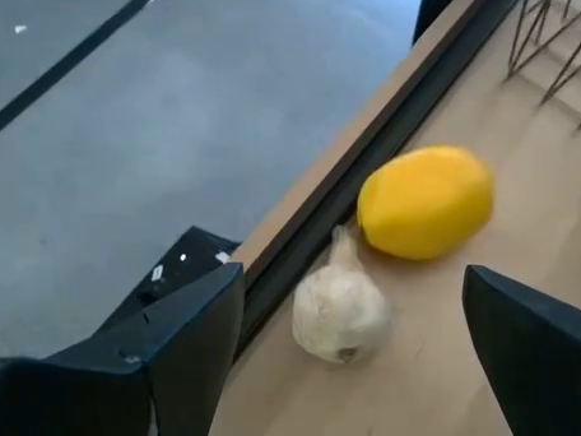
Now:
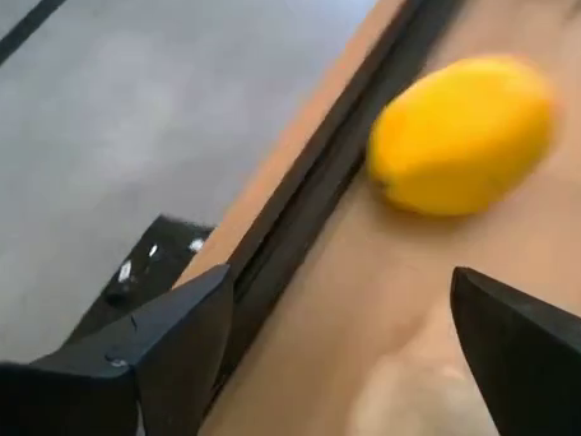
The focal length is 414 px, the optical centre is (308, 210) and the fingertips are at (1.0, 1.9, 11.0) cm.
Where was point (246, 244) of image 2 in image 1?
[261, 258]
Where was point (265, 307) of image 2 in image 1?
[267, 312]
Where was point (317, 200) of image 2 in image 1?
[316, 235]
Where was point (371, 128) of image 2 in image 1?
[361, 187]
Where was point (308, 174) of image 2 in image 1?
[311, 214]
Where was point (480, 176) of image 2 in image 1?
[433, 234]
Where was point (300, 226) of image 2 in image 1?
[300, 252]
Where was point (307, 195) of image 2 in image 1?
[309, 230]
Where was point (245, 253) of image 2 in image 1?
[259, 267]
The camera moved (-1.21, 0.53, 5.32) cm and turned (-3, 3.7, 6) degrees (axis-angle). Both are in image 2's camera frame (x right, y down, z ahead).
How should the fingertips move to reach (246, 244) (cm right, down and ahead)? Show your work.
Match in image 1: (261, 258)
Lens distortion: small
With the camera's turn undone = (261, 258) rotated by (3, -3.7, -6) degrees = (238, 243)
Parallax in x = 238 - 246 = -8 px, too small to triangulate
Depth: about 14.1 cm
Right of the camera = (x - centre x) * depth / focal length = (246 - 308) * 14.1 / 414 = -2.1 cm
Down from the camera = (y - centre y) * depth / focal length = (244 - 210) * 14.1 / 414 = 1.2 cm
From the fingertips = (right, down, depth) - fingertips = (-2.1, 1.2, 14.1) - (1.0, 1.9, 11.0) = (-3.1, -0.7, 3.1) cm
Between the fingers? no
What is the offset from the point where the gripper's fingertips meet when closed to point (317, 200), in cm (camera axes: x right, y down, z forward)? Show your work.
Match in image 1: (316, 235)
Lens distortion: small
With the camera's turn undone = (316, 235) rotated by (3, -3.7, -6) degrees = (291, 214)
Parallax in x = 291 - 317 = -26 px
Pixels from centre = 291 - 308 = -17 px
Depth = (focal length * move right - pixels from centre * move ahead) / parallax = (414 * (-1.21) - (-17) * 5.32) / (-26) = (-500.94 - (-90.44)) / (-26) = -410.5 / (-26) = 15.8 cm
Right of the camera = (x - centre x) * depth / focal length = (317 - 308) * 15.8 / 414 = 0.3 cm
Down from the camera = (y - centre y) * depth / focal length = (200 - 210) * 15.8 / 414 = -0.4 cm
From the fingertips = (right, down, depth) - fingertips = (0.3, -0.4, 15.8) - (1.0, 1.9, 11.0) = (-0.7, -2.3, 4.8) cm
Between the fingers? no
